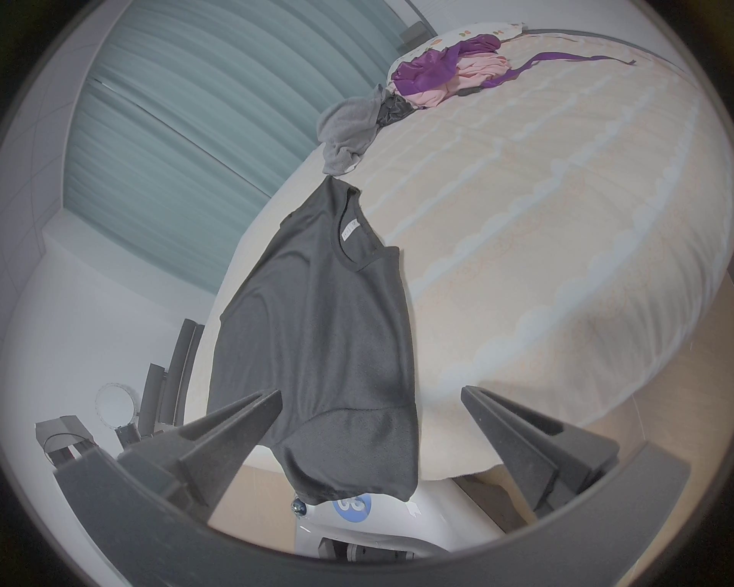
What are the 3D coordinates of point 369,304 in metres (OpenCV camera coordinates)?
(0.002, 0.010, 0.181)

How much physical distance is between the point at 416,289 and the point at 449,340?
51 millimetres

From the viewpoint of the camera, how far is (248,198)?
147.2 centimetres

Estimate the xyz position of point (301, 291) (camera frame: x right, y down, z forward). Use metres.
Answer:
(-0.093, -0.004, 0.275)

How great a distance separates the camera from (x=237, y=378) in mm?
309

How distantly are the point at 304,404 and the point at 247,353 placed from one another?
209mm

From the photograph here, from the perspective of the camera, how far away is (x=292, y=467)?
15.6 cm

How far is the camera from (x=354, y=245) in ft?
0.790

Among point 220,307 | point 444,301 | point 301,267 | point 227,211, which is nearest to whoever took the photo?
point 444,301

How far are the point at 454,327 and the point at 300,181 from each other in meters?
0.852

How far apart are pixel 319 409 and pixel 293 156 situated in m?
1.721

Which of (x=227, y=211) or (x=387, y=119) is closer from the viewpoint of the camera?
(x=387, y=119)

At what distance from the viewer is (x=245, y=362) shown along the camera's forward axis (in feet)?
1.020

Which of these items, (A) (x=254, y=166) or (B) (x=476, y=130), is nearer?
(B) (x=476, y=130)

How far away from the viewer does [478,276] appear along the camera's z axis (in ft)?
0.418

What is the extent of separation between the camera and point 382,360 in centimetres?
14.4

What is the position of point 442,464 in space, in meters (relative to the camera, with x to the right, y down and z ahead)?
(0.046, 0.103, 0.092)

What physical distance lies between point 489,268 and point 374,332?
10.0cm

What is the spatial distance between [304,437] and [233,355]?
310mm

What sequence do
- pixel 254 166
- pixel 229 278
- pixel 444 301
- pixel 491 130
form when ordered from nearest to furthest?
pixel 444 301 < pixel 491 130 < pixel 229 278 < pixel 254 166

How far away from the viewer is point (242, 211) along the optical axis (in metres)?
1.548

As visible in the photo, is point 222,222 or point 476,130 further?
point 222,222

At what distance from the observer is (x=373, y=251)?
20.4 centimetres
